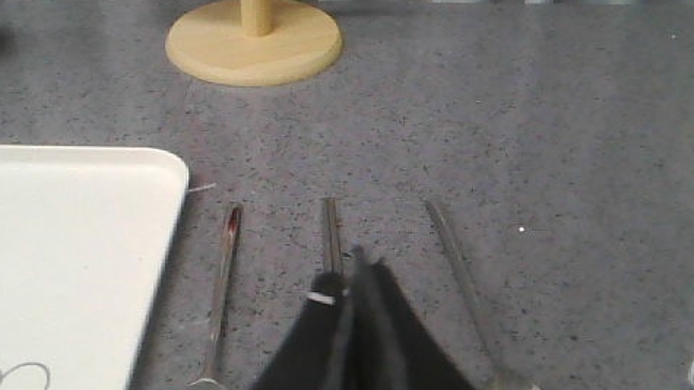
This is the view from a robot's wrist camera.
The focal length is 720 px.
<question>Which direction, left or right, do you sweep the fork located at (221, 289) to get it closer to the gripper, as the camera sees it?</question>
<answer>right</answer>
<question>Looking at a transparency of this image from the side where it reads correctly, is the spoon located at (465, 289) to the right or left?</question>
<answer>right</answer>
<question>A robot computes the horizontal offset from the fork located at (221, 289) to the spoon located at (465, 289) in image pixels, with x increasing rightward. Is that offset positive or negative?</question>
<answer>positive</answer>
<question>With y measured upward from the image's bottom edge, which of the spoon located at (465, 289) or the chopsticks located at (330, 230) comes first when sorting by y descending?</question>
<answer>the chopsticks</answer>
